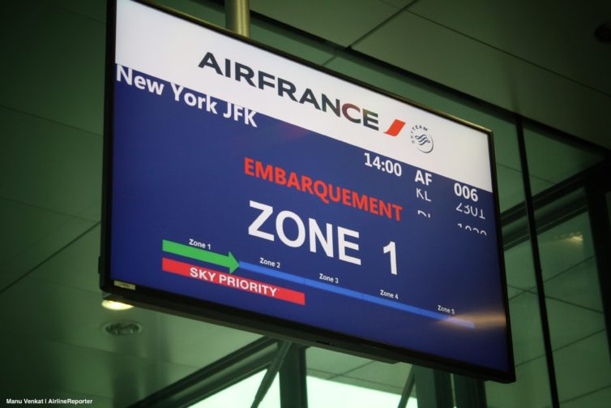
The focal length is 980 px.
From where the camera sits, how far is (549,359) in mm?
4879

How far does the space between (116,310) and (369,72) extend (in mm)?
1865

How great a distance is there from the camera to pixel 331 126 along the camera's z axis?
10.8 feet

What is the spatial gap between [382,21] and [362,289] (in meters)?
1.93

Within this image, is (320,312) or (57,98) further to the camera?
(57,98)

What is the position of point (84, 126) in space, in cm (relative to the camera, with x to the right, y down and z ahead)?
(-103, -36, 458)

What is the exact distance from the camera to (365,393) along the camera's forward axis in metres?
4.41

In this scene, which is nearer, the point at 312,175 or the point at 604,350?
the point at 312,175

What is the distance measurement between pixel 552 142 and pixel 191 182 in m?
3.20

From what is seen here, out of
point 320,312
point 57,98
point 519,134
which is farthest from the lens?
point 519,134

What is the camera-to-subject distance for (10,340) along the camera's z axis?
204 inches

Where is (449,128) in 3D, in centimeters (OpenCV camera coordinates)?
(54, -28, 364)

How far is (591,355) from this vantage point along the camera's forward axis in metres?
4.96

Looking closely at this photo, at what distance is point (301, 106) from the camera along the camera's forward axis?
10.6 feet

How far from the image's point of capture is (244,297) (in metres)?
2.72

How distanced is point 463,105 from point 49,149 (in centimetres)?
215

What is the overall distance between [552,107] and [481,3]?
1032 millimetres

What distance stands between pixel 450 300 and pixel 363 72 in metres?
1.93

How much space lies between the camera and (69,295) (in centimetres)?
516

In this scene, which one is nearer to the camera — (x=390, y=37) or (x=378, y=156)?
(x=378, y=156)

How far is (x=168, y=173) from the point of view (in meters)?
2.80

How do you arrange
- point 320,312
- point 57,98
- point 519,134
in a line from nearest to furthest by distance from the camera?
point 320,312, point 57,98, point 519,134

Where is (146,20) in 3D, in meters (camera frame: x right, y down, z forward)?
(-0.49, -0.56, 3.02)
